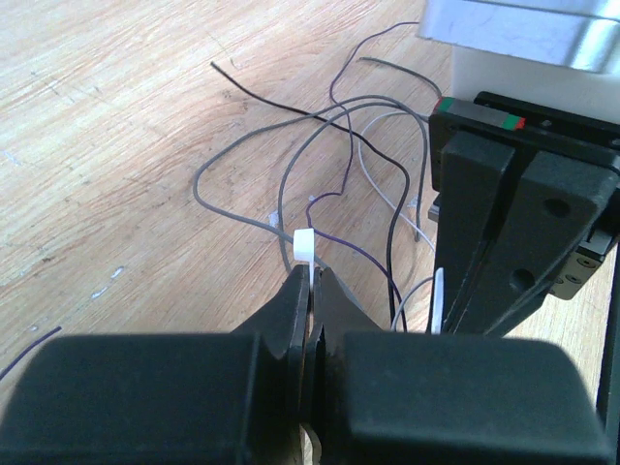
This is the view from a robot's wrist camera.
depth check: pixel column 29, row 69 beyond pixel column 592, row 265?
yes
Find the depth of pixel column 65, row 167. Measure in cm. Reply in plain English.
Close to 26.0 centimeters.
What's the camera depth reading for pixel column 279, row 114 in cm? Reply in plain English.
The camera is 32.6 centimeters from pixel column 279, row 114.
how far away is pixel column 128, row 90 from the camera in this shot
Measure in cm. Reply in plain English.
Roughly 30.7 centimeters from the viewpoint.
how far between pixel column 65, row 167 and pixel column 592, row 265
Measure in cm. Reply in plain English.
Somewhere around 30.9 centimeters.
